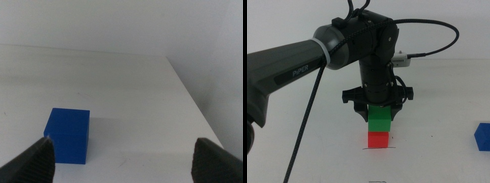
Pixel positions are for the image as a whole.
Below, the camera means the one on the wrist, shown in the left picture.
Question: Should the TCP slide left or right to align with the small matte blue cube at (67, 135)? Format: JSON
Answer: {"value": "left"}

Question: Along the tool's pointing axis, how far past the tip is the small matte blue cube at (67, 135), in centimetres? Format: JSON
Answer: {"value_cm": 13}

